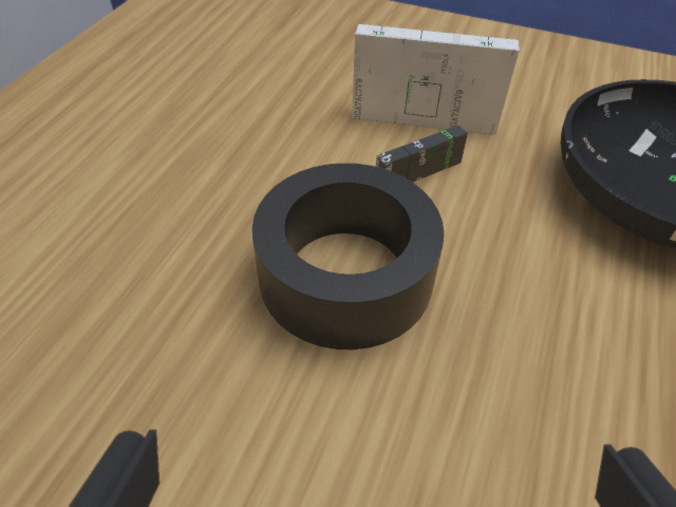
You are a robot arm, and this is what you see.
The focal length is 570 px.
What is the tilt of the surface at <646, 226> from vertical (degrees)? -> 12°
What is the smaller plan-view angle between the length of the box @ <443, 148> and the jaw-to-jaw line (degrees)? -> 32°
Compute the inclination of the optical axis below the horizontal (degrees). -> 49°
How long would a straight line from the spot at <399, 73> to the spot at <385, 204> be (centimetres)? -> 14.0 cm
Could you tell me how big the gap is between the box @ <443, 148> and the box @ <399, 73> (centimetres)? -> 3.3 cm
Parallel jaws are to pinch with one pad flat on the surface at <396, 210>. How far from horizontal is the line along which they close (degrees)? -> 0°
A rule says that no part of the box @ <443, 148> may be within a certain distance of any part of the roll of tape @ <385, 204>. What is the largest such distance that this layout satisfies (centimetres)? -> 2.6 cm
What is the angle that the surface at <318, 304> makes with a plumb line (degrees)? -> 0°
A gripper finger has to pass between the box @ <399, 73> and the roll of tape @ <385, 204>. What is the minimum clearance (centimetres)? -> 11.5 cm
